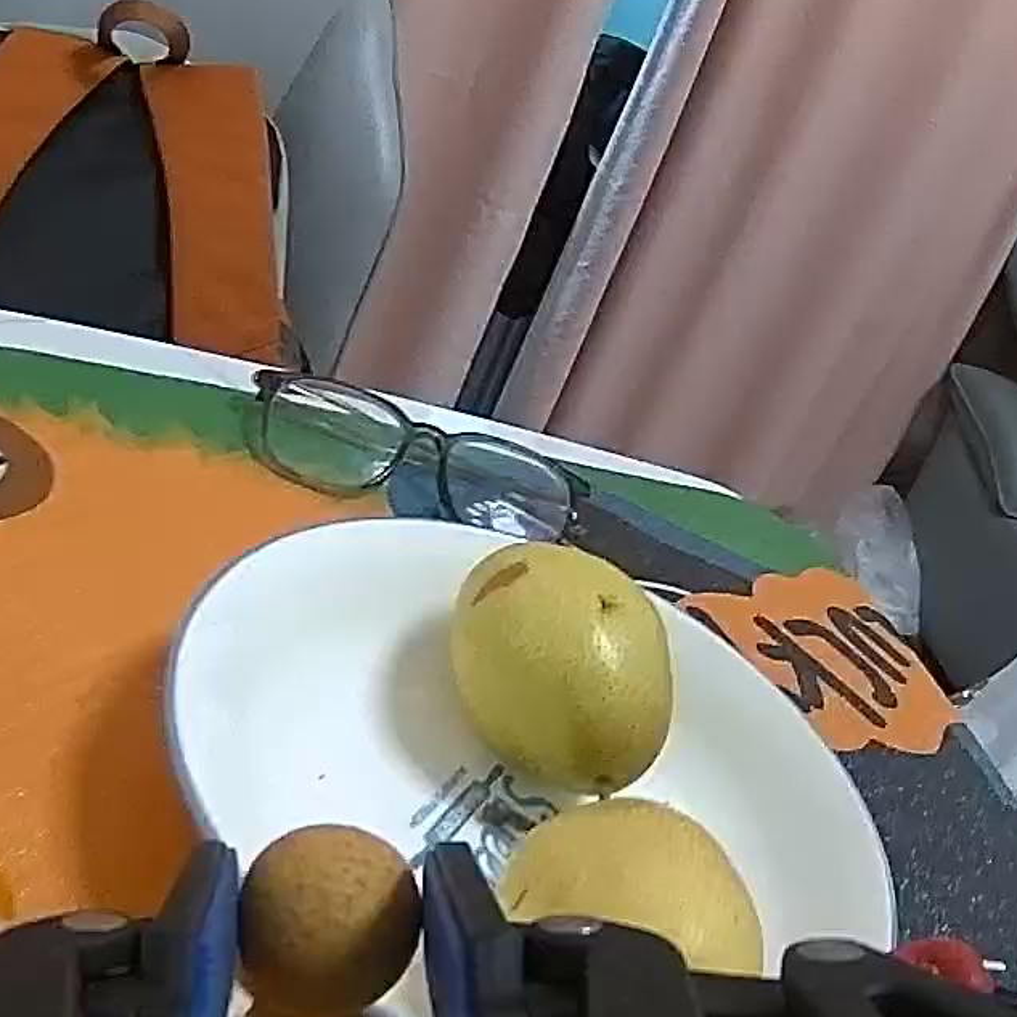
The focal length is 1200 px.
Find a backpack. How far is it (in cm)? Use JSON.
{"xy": [2, 163], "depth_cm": 67.1}
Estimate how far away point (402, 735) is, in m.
0.339
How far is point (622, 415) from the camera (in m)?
1.843
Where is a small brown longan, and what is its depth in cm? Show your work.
Position in the image: (331, 895)
Edges: (325, 1012), (333, 824)
Apparent size = sqrt((333 - 325)**2 + (1012 - 824)**2) = 188 px
Actual size ~ 2.2 cm
Distance from the camera = focal length * actual size / apparent size = 1200 * 2.2 / 188 = 14.0 cm
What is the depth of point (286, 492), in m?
0.441
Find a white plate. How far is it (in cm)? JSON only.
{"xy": [314, 701], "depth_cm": 32.9}
